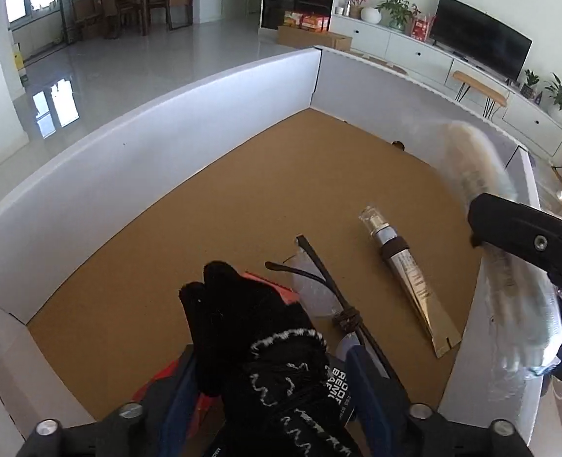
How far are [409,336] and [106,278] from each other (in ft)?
0.775

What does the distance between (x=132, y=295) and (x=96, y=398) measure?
0.080m

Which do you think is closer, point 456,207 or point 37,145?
point 456,207

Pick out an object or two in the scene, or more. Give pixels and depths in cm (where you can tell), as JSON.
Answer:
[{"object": "red packet", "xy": [285, 292]}, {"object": "white cardboard box", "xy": [133, 171], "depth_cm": 21.6}, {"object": "gold tube", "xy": [406, 274], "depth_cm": 22.3}]

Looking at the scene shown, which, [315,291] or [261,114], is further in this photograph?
[261,114]

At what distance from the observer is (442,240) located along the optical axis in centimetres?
27.3

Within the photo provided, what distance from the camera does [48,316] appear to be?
175mm

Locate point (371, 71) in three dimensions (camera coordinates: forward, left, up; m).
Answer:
(0.344, -0.116, 0.207)

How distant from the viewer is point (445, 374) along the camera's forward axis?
183mm

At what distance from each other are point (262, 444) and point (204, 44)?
3.251 meters

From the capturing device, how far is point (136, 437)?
0.058 meters

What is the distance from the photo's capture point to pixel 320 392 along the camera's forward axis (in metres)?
0.087

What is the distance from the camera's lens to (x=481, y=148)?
12.3 centimetres

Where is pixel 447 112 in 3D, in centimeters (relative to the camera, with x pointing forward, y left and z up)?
(31.0, -20.0, 14.9)

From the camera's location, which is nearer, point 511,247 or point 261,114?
point 511,247

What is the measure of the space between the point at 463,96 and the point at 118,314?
2.818 metres

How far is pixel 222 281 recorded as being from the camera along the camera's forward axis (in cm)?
10.6

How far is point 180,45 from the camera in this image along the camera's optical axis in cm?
255.3
